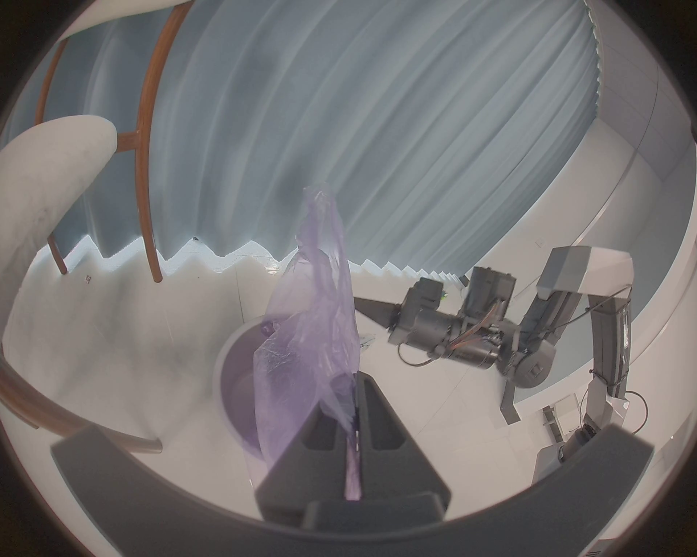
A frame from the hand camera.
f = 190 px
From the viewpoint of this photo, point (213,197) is 0.438 m away.
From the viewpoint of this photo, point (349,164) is 0.585 m away.
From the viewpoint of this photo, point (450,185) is 0.765 m away.
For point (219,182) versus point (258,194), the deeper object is point (258,194).
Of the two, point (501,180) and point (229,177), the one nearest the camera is point (229,177).
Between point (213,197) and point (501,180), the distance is 1.437 m.
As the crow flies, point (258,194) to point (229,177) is 0.130 m.
